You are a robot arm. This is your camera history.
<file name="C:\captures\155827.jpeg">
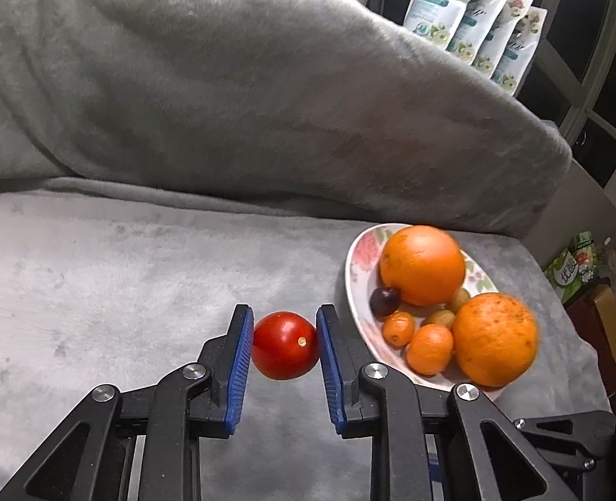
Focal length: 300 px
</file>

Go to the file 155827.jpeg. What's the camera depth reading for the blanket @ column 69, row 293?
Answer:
Roughly 6.1 inches from the viewpoint.
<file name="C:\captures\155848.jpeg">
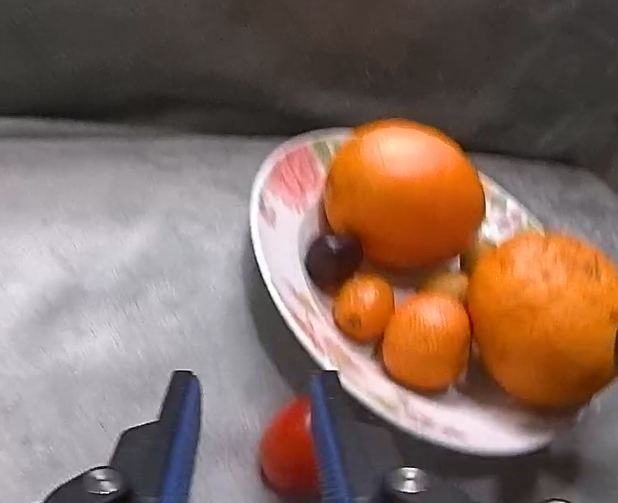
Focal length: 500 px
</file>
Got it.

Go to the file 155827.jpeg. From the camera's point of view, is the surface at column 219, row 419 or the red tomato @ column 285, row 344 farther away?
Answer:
It's the red tomato @ column 285, row 344.
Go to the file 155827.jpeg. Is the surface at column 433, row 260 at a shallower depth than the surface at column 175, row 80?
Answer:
no
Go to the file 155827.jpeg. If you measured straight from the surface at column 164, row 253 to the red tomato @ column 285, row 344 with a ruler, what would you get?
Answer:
I'd say 5.4 inches.
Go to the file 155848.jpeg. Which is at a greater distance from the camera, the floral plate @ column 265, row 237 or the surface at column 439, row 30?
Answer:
The more distant is the surface at column 439, row 30.
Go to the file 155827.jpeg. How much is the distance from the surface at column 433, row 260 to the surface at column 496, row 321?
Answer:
I get 2.6 inches.
